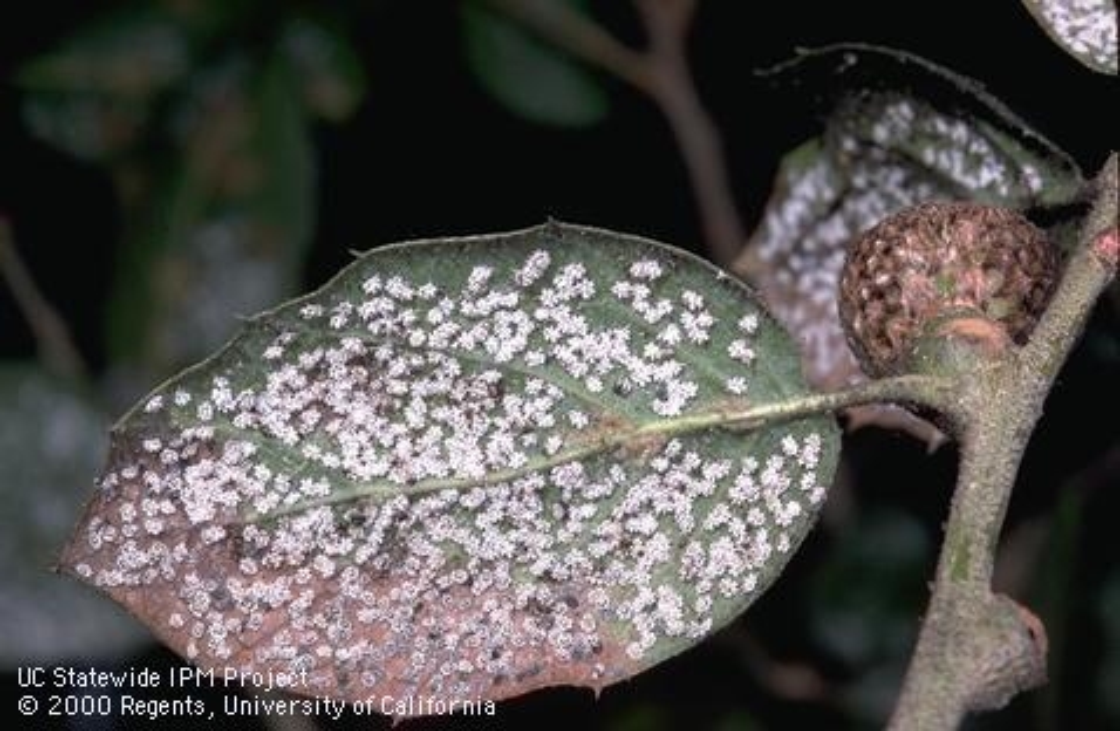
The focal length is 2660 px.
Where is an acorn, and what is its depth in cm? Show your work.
Position in the image: (943, 282)
Edges: (840, 308), (1055, 254)
Apparent size = sqrt((1055 - 840)^2 + (308 - 254)^2) = 222 px
True size ≈ 1.3 cm
Distance = focal length * true size / apparent size = 2660 * 1.3 / 222 = 15.6 cm
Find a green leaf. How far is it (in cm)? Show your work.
Position in the image: (465, 469)
Edges: (71, 547), (830, 420)
Apparent size = sqrt((830 - 71)^2 + (547 - 420)^2) = 770 px
True size ≈ 4.5 cm
Distance = focal length * true size / apparent size = 2660 * 4.5 / 770 = 15.5 cm
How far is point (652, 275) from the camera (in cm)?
15.7
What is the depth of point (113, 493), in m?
0.154
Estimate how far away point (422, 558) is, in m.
0.154
